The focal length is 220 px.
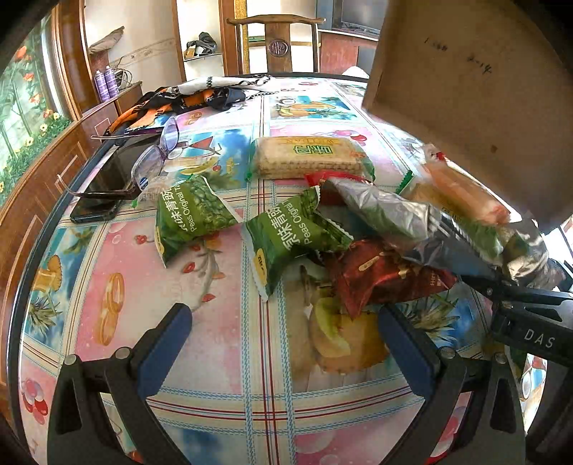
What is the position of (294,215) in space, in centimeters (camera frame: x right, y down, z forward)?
(0.5, -1.4, 11.6)

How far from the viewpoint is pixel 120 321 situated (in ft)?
0.348

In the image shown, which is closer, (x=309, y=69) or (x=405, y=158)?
(x=405, y=158)

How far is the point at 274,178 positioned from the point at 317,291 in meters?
0.100

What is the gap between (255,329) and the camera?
11.0cm

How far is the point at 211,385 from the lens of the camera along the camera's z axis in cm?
9.0

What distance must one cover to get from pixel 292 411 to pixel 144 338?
76mm

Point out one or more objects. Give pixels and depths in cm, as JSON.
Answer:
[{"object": "pea packs", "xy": [286, 239], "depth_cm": 11.0}]

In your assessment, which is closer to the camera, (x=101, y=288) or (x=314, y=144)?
(x=101, y=288)

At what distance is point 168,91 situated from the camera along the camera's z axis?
27.9 centimetres

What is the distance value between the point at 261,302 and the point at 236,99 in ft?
1.041

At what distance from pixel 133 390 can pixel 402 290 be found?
122mm

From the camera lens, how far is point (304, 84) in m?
0.395

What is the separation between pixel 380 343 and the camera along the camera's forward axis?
0.103 m

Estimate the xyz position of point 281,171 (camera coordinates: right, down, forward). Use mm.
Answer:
(-3, -56, 169)

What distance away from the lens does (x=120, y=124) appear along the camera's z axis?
28.5cm

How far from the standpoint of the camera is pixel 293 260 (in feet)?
0.442

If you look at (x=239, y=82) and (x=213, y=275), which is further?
(x=239, y=82)
